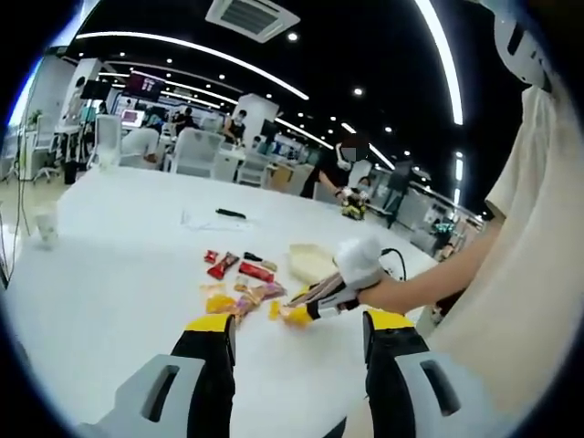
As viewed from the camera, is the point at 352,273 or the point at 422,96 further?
the point at 422,96

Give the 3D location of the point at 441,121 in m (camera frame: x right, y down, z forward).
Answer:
(2.938, -2.055, 2.666)

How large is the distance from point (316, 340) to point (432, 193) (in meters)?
6.104

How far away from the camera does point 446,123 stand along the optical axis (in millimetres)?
2593

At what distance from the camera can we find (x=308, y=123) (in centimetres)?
519.6

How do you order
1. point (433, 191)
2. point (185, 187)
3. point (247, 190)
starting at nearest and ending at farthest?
point (185, 187)
point (247, 190)
point (433, 191)

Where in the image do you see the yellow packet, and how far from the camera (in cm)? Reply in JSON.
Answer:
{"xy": [290, 313], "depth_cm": 33.1}

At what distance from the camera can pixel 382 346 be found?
6.6 cm

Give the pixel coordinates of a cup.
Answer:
(46, 228)

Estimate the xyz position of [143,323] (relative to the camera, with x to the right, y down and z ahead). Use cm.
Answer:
(-23.1, 15.1, 19.6)

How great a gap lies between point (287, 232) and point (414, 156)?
18.507ft

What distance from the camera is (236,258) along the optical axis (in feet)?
1.487

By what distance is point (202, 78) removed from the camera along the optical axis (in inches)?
147.20

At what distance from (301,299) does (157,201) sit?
58.3cm

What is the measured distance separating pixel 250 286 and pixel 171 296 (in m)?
0.174

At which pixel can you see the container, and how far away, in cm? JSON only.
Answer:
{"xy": [313, 260], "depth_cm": 61.1}

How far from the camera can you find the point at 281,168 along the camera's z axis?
478.3 centimetres

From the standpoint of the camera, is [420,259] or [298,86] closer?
[420,259]

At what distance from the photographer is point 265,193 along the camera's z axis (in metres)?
1.234

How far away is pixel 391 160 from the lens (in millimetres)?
5295
